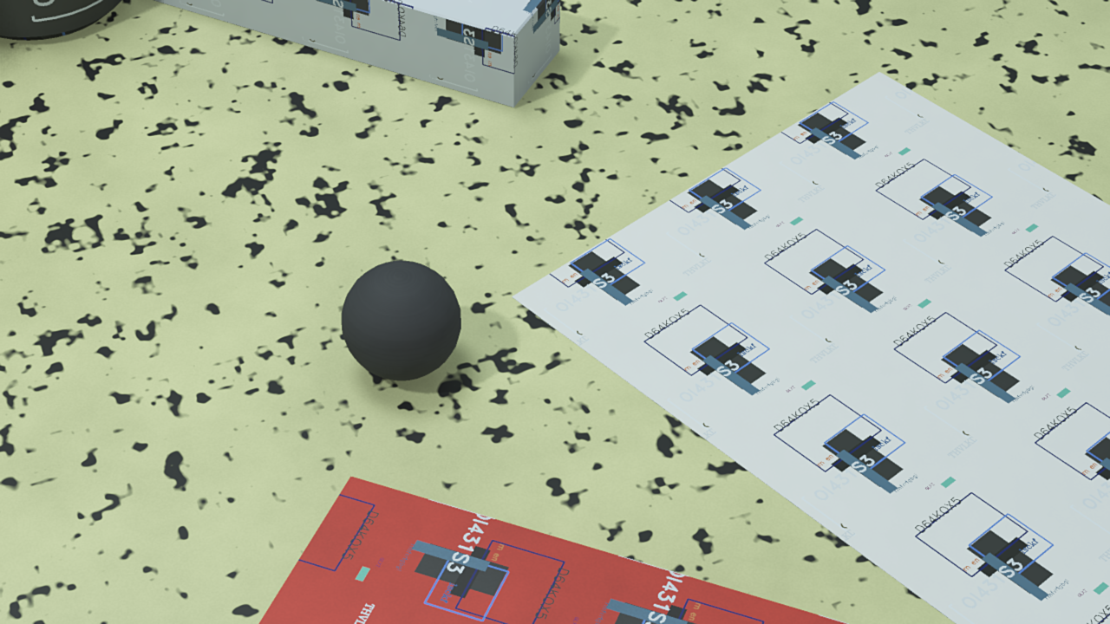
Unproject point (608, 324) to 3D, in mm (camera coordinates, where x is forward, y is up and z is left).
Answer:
(825, -5, -20)

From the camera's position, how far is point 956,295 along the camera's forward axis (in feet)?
2.754

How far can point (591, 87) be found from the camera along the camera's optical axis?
933mm

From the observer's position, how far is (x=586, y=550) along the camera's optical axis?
0.717 metres

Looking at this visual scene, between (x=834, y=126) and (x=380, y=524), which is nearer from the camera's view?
(x=380, y=524)

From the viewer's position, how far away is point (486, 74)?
0.916m

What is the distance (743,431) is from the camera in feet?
2.577

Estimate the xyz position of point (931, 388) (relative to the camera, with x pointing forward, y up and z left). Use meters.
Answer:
(0.802, -0.028, -0.136)

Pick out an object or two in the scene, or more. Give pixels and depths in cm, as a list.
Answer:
- ball (401, 321): 77.3 cm

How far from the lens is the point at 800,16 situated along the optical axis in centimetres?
97.3

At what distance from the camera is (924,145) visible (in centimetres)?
90.6

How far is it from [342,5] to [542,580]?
1.041 feet

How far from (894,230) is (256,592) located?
29.5 cm

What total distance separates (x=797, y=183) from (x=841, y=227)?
0.031 m

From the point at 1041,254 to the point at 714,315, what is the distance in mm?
133

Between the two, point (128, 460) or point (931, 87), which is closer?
point (128, 460)

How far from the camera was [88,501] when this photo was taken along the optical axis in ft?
2.486

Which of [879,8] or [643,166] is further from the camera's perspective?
[879,8]
